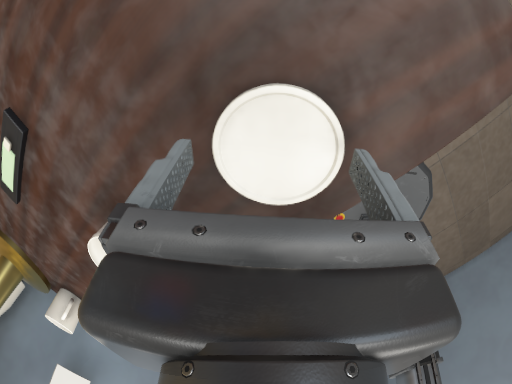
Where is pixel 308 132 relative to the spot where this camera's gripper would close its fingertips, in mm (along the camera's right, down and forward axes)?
(28, -19, 12)

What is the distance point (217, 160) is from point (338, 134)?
97 mm

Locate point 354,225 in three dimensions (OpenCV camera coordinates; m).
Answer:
(0.033, 0.011, 0.076)

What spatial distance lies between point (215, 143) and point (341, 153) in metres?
0.099

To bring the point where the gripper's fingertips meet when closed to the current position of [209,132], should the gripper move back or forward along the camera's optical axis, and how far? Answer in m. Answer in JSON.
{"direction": "forward", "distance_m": 0.027}

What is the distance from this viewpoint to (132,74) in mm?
161

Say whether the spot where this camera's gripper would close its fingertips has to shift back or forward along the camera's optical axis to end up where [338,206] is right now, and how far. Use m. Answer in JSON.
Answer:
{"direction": "forward", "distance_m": 0.059}

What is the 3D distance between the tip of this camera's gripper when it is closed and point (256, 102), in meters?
0.040

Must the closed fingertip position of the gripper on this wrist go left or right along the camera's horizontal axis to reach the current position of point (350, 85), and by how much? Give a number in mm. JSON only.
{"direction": "right", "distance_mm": 57}

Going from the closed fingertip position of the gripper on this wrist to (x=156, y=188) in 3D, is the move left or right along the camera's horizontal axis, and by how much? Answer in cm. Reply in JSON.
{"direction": "left", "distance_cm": 6.0}

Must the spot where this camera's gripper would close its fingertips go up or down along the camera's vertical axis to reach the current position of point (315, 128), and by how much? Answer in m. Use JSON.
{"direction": "up", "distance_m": 0.022}

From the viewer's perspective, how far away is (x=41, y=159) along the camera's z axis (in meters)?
0.220

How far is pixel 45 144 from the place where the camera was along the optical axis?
0.676 feet

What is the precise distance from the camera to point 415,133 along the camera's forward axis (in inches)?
6.62

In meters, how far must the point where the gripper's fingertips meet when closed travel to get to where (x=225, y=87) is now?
0.062

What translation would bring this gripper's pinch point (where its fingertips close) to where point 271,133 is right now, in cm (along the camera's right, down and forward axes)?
(0.0, -1.9, 1.5)

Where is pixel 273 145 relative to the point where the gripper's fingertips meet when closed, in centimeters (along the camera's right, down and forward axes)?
(0.2, -1.1, 2.1)

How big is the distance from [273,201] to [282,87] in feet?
0.324

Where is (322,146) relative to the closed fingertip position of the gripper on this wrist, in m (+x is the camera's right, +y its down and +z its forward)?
(0.040, -0.010, 0.017)

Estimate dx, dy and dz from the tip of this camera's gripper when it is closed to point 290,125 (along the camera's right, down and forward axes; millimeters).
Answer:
(14, -24, 10)
